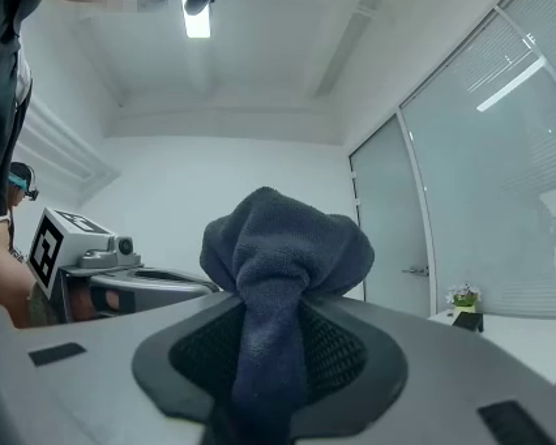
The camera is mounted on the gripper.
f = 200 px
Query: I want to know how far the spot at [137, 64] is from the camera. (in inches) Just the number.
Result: 63.9
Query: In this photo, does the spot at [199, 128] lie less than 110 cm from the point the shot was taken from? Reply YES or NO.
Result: NO
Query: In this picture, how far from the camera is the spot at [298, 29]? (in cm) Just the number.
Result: 150.6
